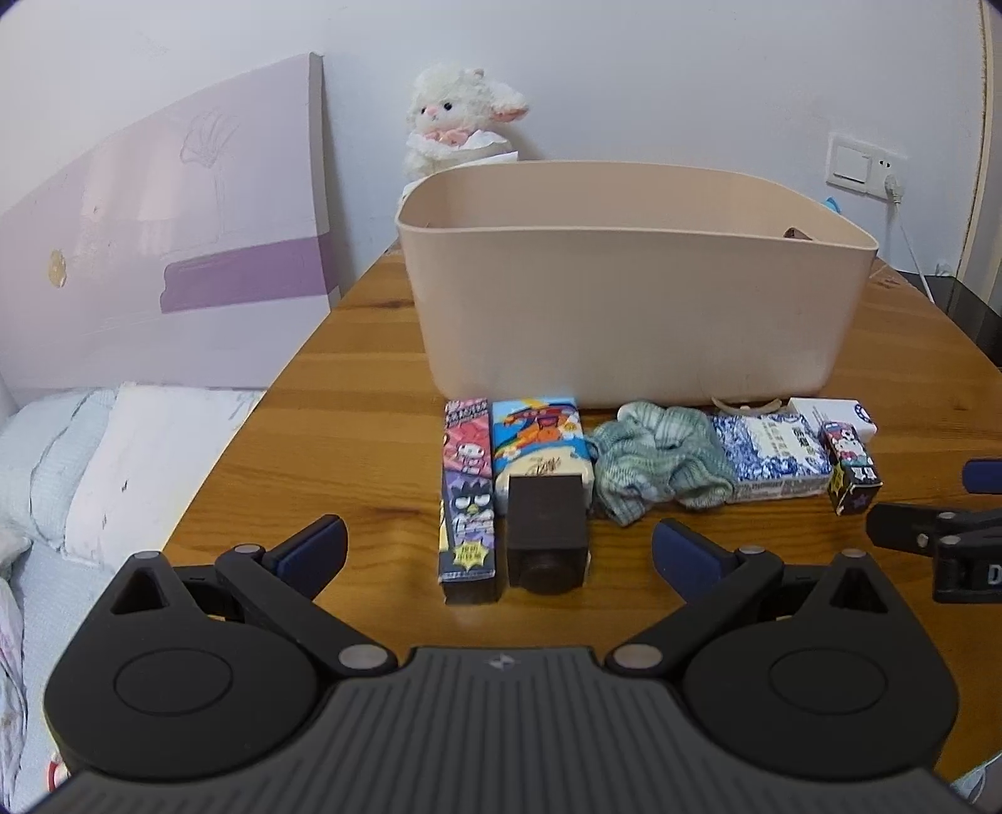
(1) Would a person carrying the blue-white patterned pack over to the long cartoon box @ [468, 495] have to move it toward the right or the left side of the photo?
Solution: left
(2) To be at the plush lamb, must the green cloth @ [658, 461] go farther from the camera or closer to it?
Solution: farther
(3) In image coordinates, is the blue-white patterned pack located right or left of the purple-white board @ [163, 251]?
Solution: right
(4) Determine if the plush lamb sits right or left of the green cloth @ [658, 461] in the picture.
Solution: left
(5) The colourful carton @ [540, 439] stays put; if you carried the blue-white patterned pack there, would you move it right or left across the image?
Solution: left
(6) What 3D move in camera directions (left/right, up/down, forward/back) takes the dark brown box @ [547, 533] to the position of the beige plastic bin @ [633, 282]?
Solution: right 4.5 centimetres, up 11.0 centimetres, forward 3.4 centimetres
